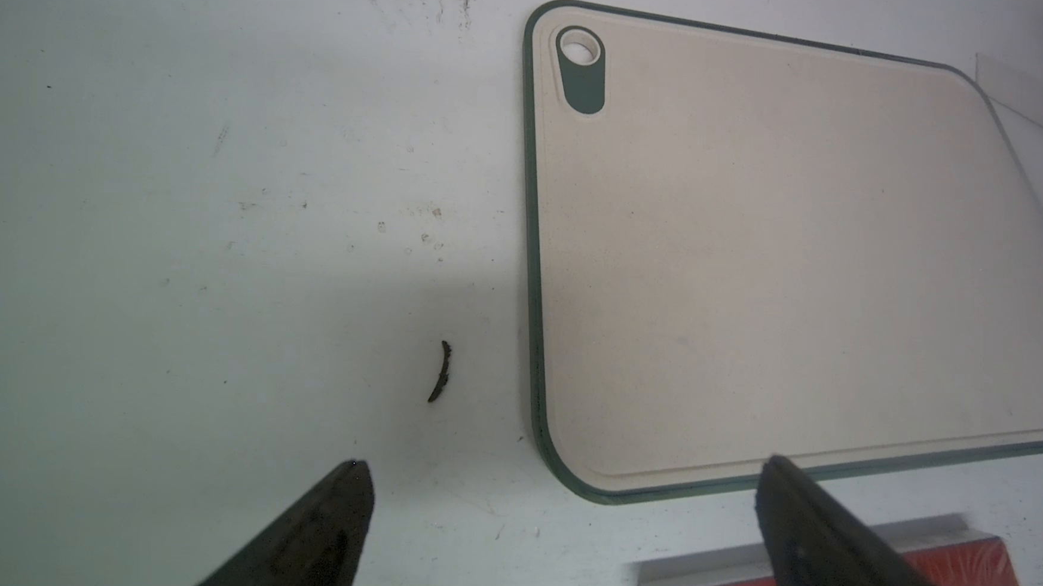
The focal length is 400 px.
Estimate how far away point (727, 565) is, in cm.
18.3
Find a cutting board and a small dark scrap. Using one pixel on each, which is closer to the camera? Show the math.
Cutting board: pixel (806, 288), depth ≈ 24.0 cm
Small dark scrap: pixel (443, 377), depth ≈ 18.2 cm
Comparison: 18.2 < 24.0
Closer to the camera: small dark scrap
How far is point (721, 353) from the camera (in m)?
0.214
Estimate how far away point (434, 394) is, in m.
0.178
